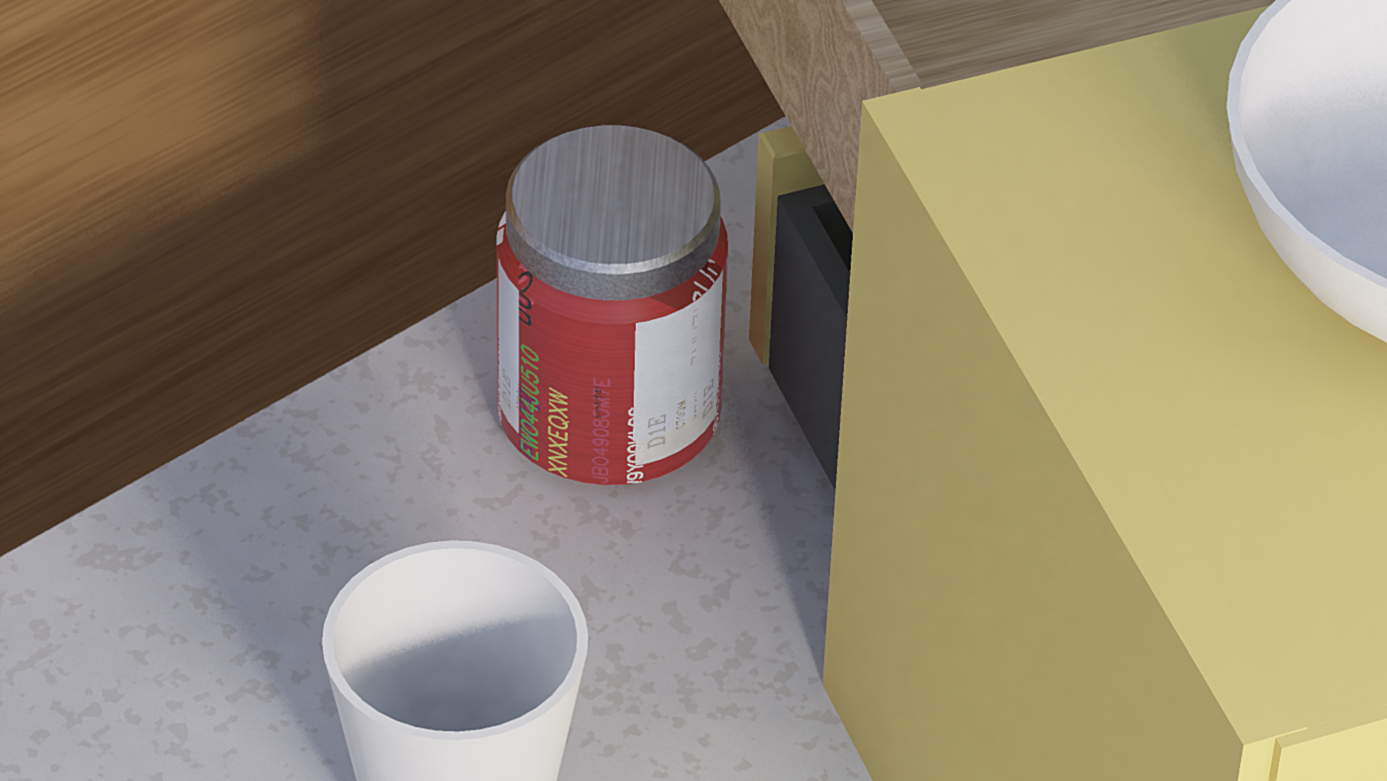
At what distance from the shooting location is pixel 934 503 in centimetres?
134.5

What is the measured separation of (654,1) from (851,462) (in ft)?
1.567

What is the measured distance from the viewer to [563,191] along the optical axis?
4.907 feet

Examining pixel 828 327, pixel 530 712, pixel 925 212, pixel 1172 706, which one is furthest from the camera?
pixel 828 327

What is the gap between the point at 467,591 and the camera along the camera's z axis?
1429 millimetres

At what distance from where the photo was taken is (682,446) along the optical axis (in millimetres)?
1535

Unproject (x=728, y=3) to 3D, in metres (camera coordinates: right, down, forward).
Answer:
(0.011, -0.117, 1.505)

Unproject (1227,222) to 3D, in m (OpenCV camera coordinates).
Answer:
(0.138, -0.043, 1.292)

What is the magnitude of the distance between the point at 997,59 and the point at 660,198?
10.9 centimetres

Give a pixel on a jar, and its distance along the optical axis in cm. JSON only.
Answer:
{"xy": [611, 305], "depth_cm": 148.5}

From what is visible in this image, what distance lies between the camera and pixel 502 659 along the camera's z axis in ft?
4.726

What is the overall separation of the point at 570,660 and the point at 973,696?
0.403ft

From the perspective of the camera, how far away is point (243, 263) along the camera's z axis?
69.97 inches

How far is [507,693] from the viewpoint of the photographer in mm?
1447

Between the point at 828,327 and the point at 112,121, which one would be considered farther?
the point at 112,121

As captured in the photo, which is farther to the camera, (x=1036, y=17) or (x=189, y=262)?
(x=189, y=262)

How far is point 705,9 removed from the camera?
187.7 centimetres

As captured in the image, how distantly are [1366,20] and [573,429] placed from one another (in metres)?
0.326
